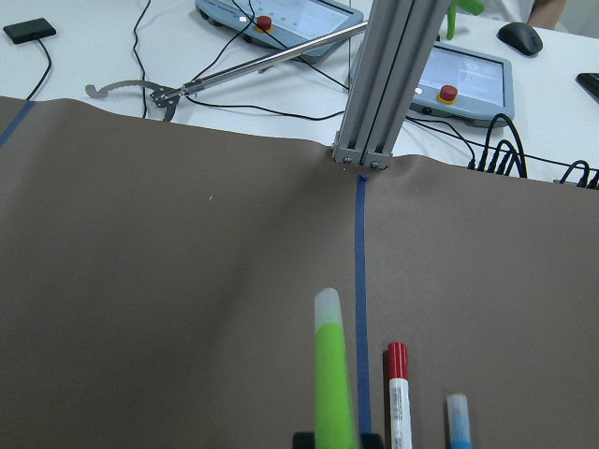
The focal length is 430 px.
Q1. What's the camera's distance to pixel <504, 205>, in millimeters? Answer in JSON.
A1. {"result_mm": 510}

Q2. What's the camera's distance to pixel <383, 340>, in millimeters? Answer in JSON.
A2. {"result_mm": 382}

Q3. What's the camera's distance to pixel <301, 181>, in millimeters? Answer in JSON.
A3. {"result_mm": 488}

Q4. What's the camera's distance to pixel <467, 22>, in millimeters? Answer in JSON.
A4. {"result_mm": 1049}

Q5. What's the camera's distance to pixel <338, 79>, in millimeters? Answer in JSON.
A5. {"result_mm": 816}

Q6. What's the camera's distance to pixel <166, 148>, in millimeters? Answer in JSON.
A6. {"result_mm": 492}

